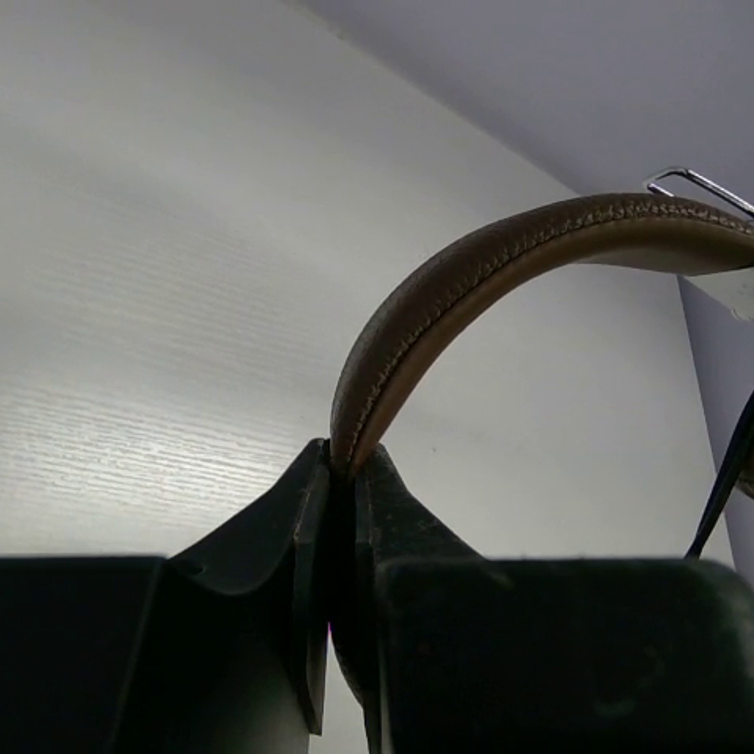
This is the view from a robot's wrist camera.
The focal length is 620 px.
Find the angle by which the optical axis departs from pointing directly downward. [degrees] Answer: 43 degrees
